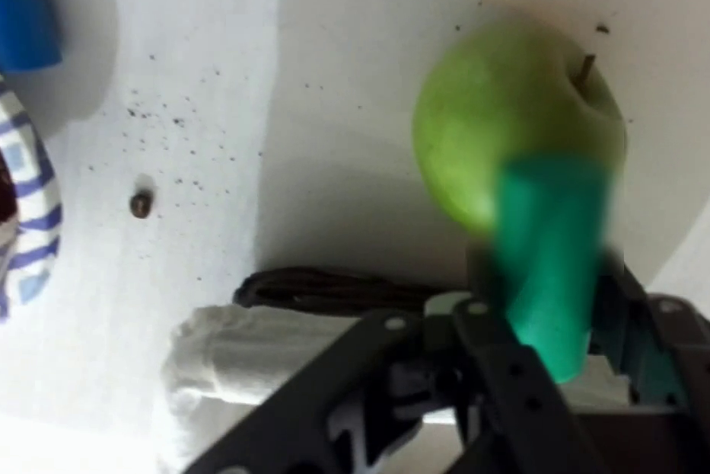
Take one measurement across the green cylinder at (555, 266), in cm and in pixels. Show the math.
True span ≈ 2.7 cm
Edges: (497, 260), (597, 272)
Span in the image = √((597 − 497)² + (272 − 260)²) = 101 px
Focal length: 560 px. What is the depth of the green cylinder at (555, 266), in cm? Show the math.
Depth = focal length × true span ÷ span in the image = 560 × 2.7 ÷ 101 = 15.0 cm
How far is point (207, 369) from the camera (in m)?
0.17
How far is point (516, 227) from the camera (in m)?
0.14
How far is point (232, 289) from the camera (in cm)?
25.8
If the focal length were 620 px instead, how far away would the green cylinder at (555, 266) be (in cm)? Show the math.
Depth = focal length × true span ÷ span in the image = 620 × 2.7 ÷ 101 = 16.6 cm
